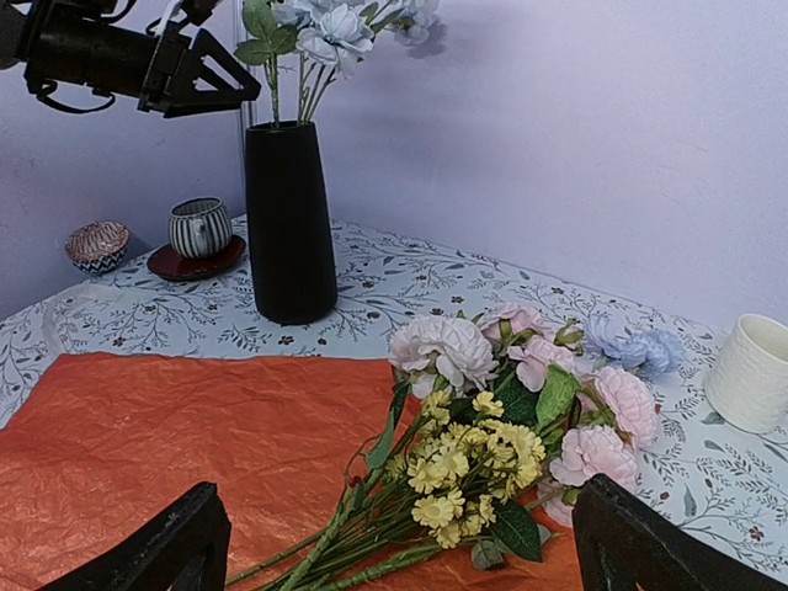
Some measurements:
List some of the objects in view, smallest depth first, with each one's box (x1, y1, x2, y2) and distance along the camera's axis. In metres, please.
- yellow flower: [411, 495, 454, 529]; 0.210 m
- yellow flower: [433, 522, 460, 549]; 0.211 m
- yellow flower: [479, 495, 496, 525]; 0.214 m
- yellow flower: [460, 513, 483, 537]; 0.216 m
- yellow flower: [446, 489, 465, 517]; 0.216 m
- yellow flower: [408, 458, 447, 494]; 0.225 m
- yellow flower: [433, 444, 469, 480]; 0.230 m
- pink peony flower: [549, 426, 638, 491]; 0.242 m
- pink peony flower: [537, 480, 574, 528]; 0.243 m
- pink peony flower: [595, 367, 659, 448]; 0.248 m
- yellow flower: [473, 392, 504, 417]; 0.253 m
- orange paper sheet: [0, 353, 581, 591]; 0.283 m
- pink peony flower: [507, 336, 575, 392]; 0.319 m
- light blue flower: [297, 4, 374, 78]; 0.338 m
- pink peony flower: [479, 303, 547, 342]; 0.372 m
- tall black vase: [245, 122, 337, 325]; 0.417 m
- striped ceramic cup: [169, 197, 233, 259]; 0.527 m
- patterned bowl: [65, 222, 131, 275]; 0.564 m
- dark red saucer: [147, 235, 246, 282]; 0.565 m

